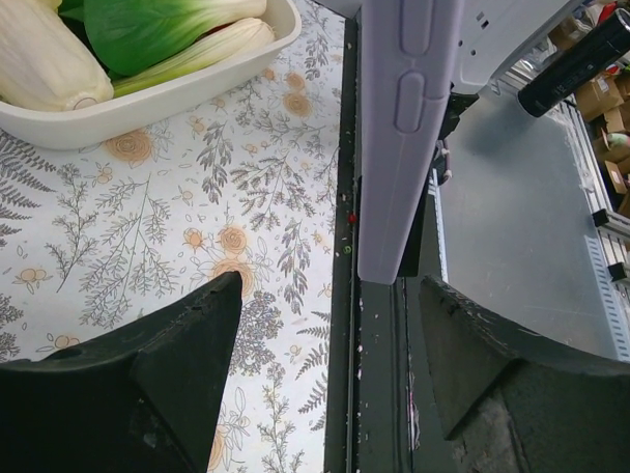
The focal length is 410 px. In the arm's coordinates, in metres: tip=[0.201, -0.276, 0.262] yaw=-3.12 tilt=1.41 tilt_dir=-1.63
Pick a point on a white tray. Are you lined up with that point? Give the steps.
White tray: at (77, 129)
Going straight down, the gripper lands at: (204, 384)
Error right in the image ≈ -0.143 m
Error up in the image ≈ 0.174 m
Image right, in the arm's axes = (cos(yaw), sin(yaw)) = (cos(-3.12), sin(-3.12)) = (-1.000, -0.022)
Image up, in the arm's axes = (-sin(yaw), cos(yaw)) = (0.022, -1.000)
Move = error right × image right + error up × image up = -0.143 × (-1.000, -0.022) + 0.174 × (0.022, -1.000) = (0.147, -0.171) m
Target = tip + move = (0.201, -0.276) + (0.147, -0.171) = (0.348, -0.447) m
Length of the move = √(0.147² + (-0.171)²) = 0.225 m
Lined up (within 0.02 m)? 0.225 ≥ 0.02, so no
